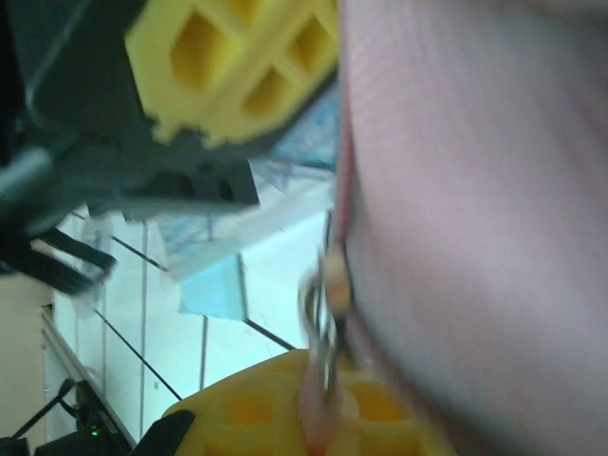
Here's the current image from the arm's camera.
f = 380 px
What is the true 3D distance from the point at (140,166) to the point at (124,229)? Reply in plain English. The vector from the point at (140,166) to the point at (124,229) has a length of 0.32 m.
What is the true 3D distance from the point at (313,182) to the point at (210,389)? Reply in plain English. The vector from the point at (313,182) to the point at (210,389) has a length of 0.13 m.
What is the true 3D distance from the point at (20,407) to the point at (183,287)? Reply in plain English. The vector from the point at (20,407) to the point at (183,287) has a length of 0.59 m.
